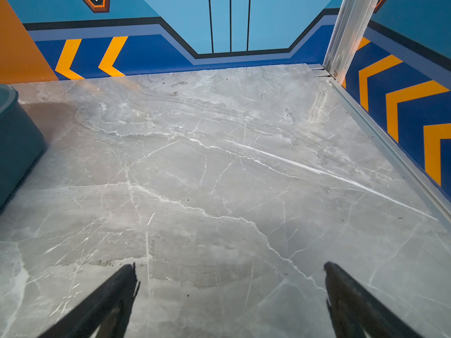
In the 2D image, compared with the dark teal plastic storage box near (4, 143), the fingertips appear lower.
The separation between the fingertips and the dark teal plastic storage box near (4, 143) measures 25 centimetres.
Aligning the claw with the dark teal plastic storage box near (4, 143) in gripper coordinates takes 23 centimetres to the left and 2 centimetres up.
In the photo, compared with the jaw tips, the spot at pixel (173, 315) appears lower.
